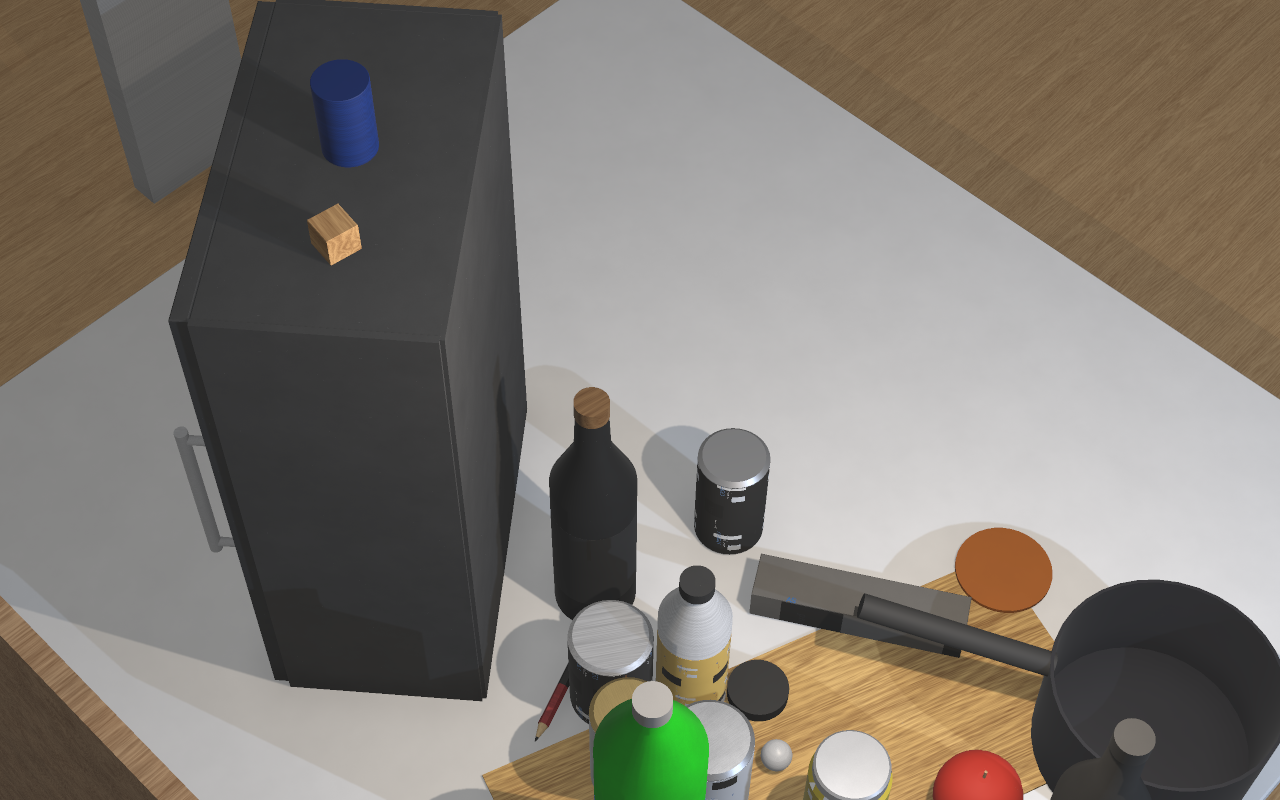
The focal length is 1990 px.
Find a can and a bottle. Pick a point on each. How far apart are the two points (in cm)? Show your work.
Can: at (607, 649), depth ≈ 169.1 cm
Bottle: at (593, 512), depth ≈ 167.9 cm
Gap across the image ≈ 11.8 cm
Depth gap = 169.1 − 167.9 = 1.2 cm
Straight-line distance = √(gap across the image² + depth gap²) = √(11.8² + 1.2²) = 11.9 cm
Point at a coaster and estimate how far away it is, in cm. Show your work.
Position in the image: (1003, 570)
Opposite edges: (955, 570), (1051, 570)
Size in pixels = 1051 − 955 = 96 px
True size ≈ 9.0 cm
Distance = focal length × true size / size in pixels = 1990 × 9.0 / 96 = 186.6 cm
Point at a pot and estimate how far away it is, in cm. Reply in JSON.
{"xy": [1141, 673], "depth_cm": 180.1}
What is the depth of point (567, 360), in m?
2.01
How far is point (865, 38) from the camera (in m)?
3.20
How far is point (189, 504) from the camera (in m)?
1.91
